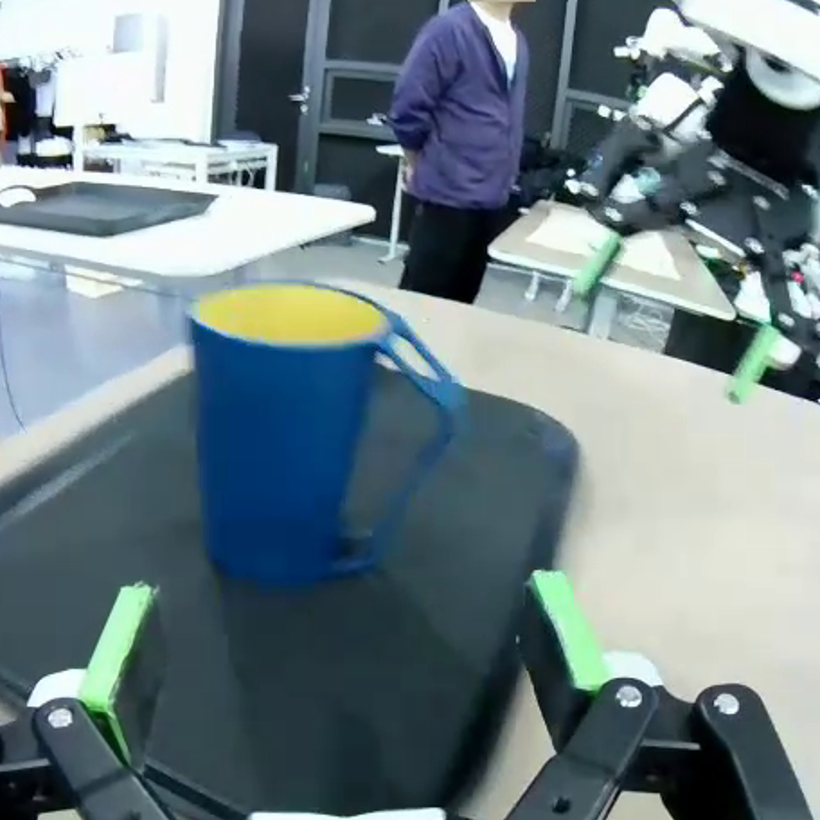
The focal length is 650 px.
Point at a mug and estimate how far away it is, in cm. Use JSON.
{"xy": [290, 432], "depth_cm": 23.6}
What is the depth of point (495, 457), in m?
0.393
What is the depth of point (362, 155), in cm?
456.8
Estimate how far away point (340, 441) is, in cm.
24.8
